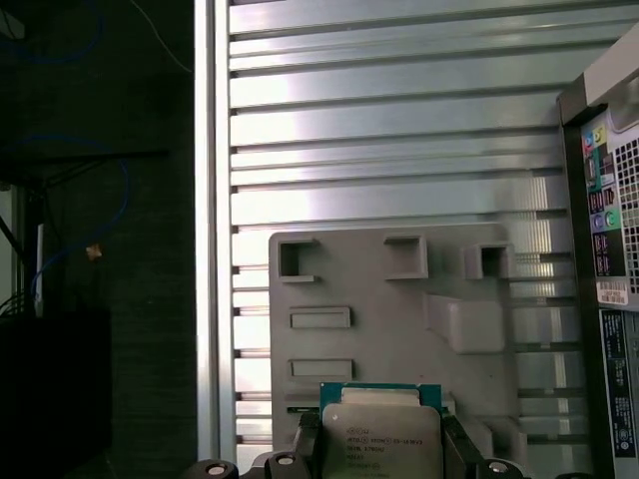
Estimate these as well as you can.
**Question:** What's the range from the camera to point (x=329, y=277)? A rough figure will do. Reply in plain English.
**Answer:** The range from the camera to point (x=329, y=277) is 36cm.

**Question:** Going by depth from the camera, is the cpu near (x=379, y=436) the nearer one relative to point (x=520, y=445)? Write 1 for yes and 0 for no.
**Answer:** 1

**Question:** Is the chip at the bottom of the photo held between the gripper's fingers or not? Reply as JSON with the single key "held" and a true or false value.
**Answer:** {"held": true}

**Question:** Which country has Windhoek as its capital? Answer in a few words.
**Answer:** Namibia.

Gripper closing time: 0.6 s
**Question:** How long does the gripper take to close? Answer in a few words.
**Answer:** 0.6 s

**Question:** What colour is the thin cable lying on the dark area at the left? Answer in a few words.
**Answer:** Blue.

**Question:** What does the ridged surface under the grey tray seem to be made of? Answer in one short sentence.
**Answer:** It seems to be made of shiny metal, probably aluminium.

